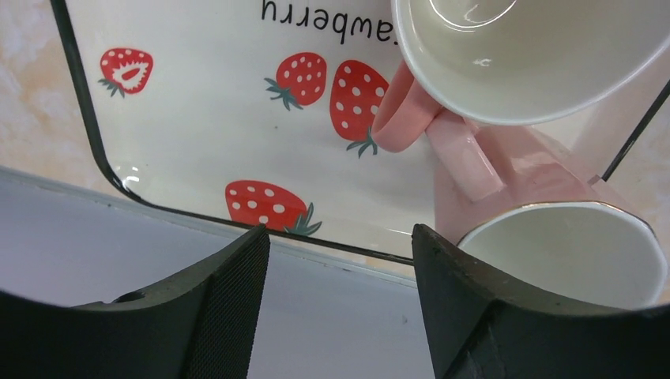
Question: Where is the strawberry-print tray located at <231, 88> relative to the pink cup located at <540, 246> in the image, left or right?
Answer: left

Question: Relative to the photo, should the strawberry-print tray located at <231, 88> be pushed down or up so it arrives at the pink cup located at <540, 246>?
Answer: down

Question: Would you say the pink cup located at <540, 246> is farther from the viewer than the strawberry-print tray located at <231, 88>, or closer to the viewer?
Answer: closer

